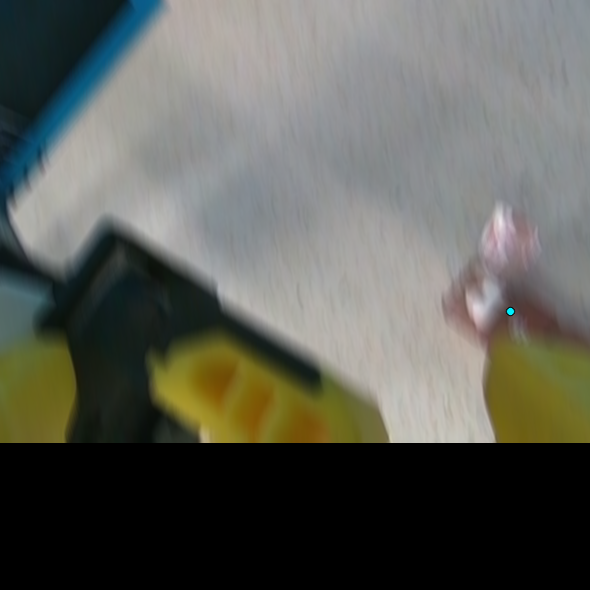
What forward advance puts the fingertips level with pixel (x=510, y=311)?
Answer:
0.174 m
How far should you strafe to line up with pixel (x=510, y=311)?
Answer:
0.137 m right
